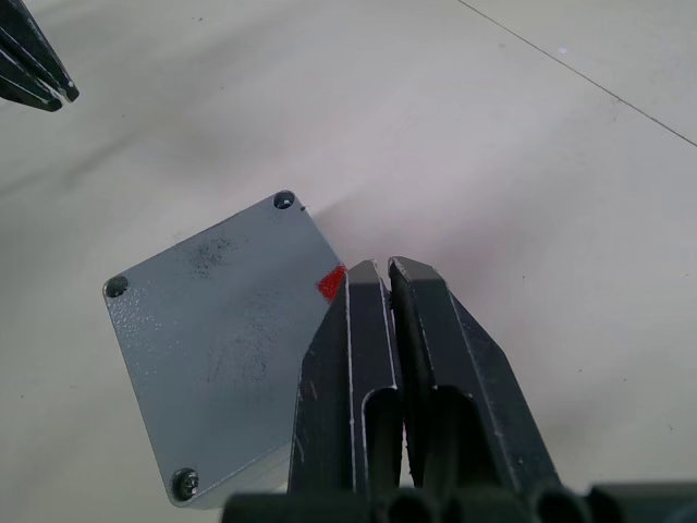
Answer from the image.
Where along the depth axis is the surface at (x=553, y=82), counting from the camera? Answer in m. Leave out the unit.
0.235
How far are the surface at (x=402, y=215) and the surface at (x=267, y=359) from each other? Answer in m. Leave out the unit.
0.107
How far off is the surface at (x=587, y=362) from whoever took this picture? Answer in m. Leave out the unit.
0.156
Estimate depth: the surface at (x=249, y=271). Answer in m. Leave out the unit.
0.136
